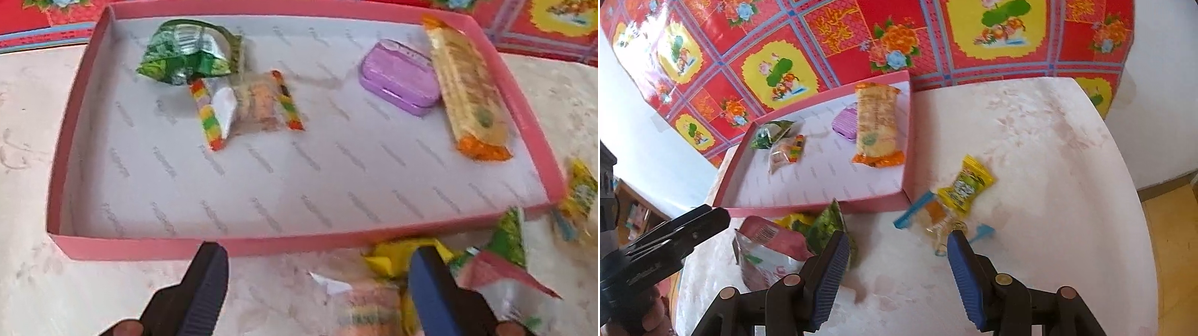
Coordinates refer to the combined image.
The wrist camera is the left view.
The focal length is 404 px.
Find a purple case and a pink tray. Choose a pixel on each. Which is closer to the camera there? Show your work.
Purple case: pixel (399, 80), depth ≈ 25.8 cm
Pink tray: pixel (64, 152), depth ≈ 17.8 cm
Depths: 17.8 < 25.8
Answer: pink tray
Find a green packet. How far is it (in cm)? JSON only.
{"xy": [186, 53], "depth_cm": 22.2}
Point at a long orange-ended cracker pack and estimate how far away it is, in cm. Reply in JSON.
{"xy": [467, 94], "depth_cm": 24.0}
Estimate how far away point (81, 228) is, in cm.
17.9
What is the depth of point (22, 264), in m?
0.161
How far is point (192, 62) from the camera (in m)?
0.226
